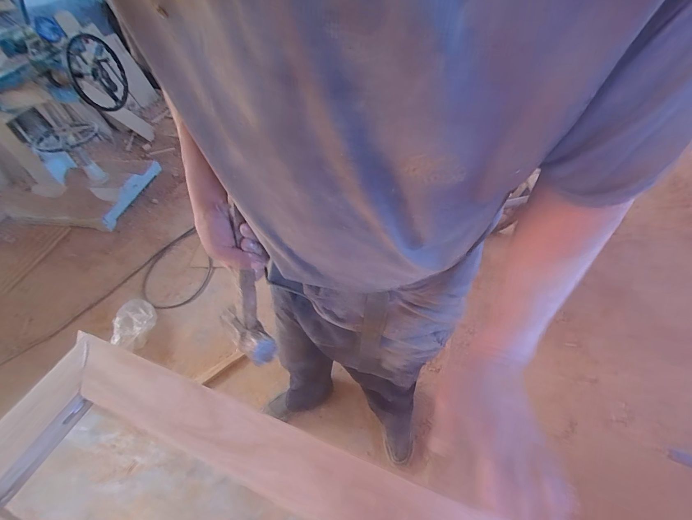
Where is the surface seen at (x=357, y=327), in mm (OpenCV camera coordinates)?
(18, 108, 513)

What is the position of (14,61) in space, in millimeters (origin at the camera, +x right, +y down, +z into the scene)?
(-1172, -701, 1136)

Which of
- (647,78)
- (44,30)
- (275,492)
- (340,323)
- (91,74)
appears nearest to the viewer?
(647,78)

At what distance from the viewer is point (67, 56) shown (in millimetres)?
1222

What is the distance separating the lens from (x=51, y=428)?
1.421 ft

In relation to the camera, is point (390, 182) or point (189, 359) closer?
point (390, 182)

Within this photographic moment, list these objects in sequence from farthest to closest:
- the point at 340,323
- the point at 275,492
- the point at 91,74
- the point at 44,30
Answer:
the point at 91,74, the point at 44,30, the point at 340,323, the point at 275,492

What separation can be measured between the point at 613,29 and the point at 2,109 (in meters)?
1.95

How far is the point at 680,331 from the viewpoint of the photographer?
128.8 cm

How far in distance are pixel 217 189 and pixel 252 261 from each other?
4.04 inches

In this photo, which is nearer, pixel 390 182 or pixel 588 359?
pixel 390 182

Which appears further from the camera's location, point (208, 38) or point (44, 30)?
point (44, 30)

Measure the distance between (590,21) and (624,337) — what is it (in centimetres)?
153.8

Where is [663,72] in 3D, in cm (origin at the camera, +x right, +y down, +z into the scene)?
(18.7, -11.0, 18.9)

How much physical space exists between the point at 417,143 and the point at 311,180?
0.315 feet

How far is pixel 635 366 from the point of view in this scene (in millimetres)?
1182

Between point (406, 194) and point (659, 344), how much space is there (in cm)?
158.4

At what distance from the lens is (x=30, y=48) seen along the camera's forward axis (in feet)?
3.86

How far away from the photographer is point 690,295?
54.67 inches

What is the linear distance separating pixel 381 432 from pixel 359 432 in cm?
7.6

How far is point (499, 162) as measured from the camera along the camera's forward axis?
0.24 metres

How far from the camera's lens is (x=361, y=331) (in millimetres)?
522

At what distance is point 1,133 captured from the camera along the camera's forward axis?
128.0 cm
